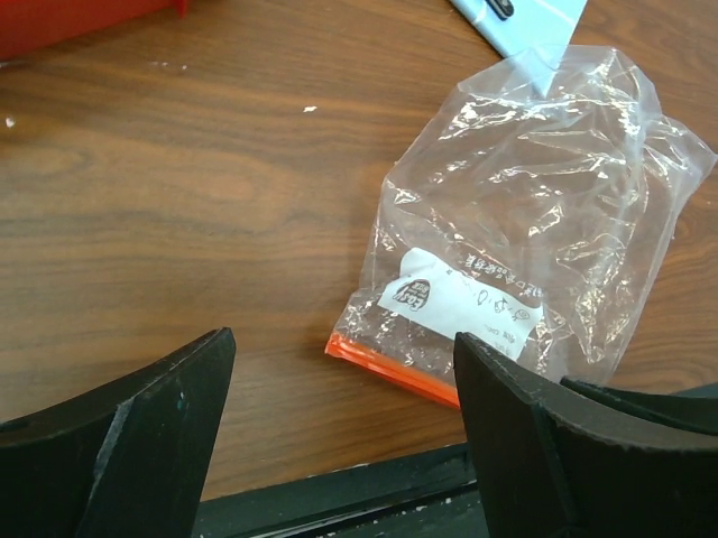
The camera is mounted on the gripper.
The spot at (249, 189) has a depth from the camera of 25 cm.
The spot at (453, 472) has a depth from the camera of 32 cm.
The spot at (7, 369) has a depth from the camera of 20 cm.
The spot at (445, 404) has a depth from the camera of 30 cm.
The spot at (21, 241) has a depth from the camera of 20 cm.
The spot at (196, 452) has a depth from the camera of 12 cm.
